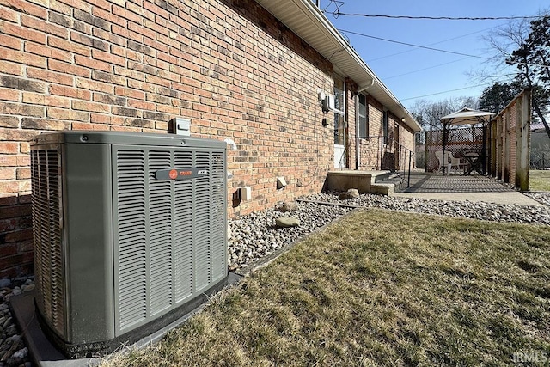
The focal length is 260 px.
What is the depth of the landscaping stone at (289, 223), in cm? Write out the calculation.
Edges: (275, 222), (299, 222)
Physical size ≈ 30.6 cm
Apparent size = 299 - 275 = 24 px
Distance from the camera = focal length · physical size / apparent size = 260 · 30.6 / 24 = 331.5 cm
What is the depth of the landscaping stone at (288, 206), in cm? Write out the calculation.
Edges: (279, 208), (298, 207)
Physical size ≈ 29.1 cm
Apparent size = √((298 - 279)² + (208 - 207)²) = 19 px
Distance from the camera = focal length · physical size / apparent size = 260 · 29.1 / 19 = 398.2 cm
